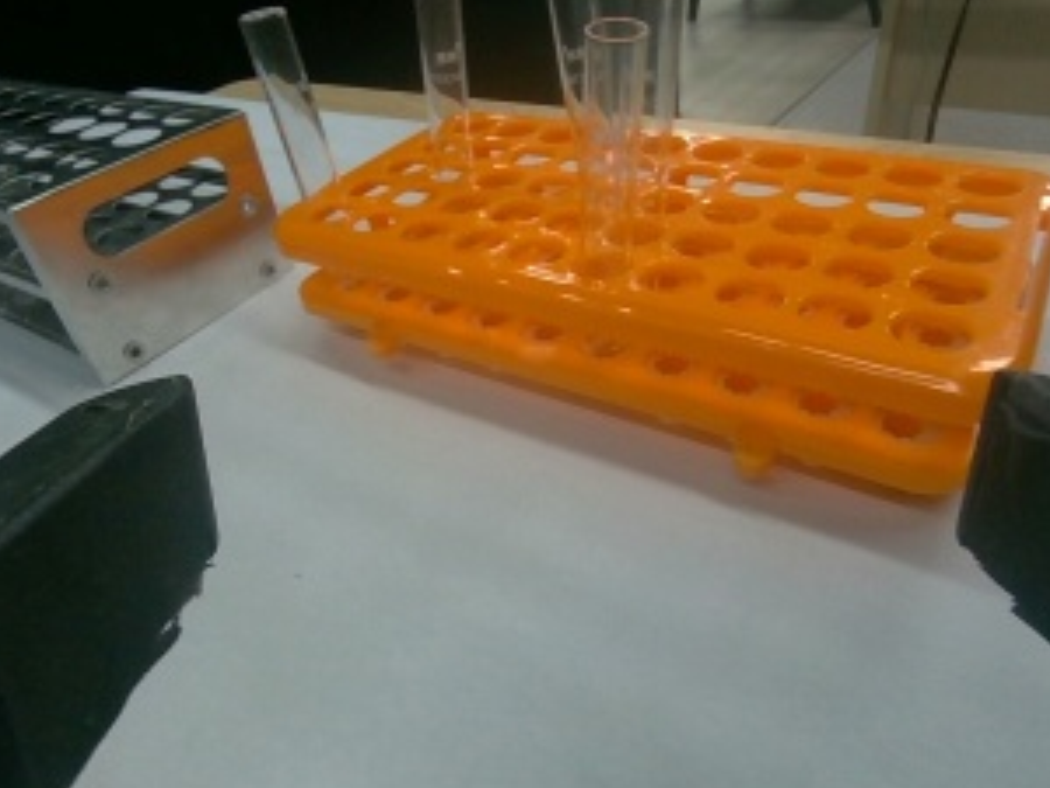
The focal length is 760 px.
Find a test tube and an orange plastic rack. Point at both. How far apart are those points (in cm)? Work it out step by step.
Test tube: pixel (278, 61), depth ≈ 24.4 cm
Orange plastic rack: pixel (803, 327), depth ≈ 19.2 cm
Difference in the image plane ≈ 17.6 cm
Depth difference = 24.4 − 19.2 = 5.2 cm
Straight-line distance = √(difference in the image plane² + depth difference²) = √(17.6² + 5.2²) = 18.4 cm
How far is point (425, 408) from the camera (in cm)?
26.1
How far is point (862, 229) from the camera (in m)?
0.23
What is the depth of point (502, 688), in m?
0.17
